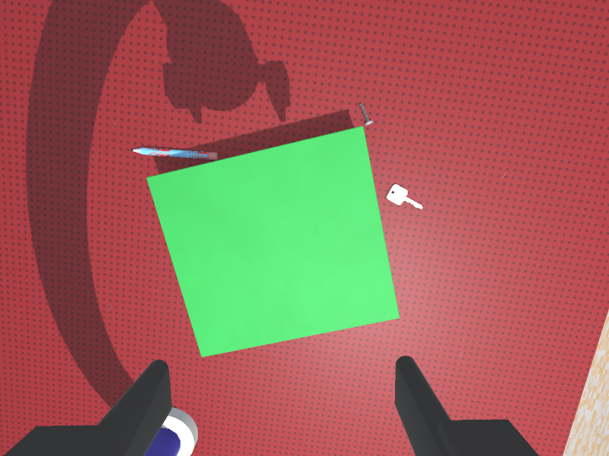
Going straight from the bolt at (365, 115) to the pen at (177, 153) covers 10 in.
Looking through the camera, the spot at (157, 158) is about 16 in away.
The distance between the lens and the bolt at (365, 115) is 16 in.
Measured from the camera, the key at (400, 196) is 16 in away.
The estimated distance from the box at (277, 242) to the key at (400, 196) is 7 in.
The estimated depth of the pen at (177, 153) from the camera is 16 in.
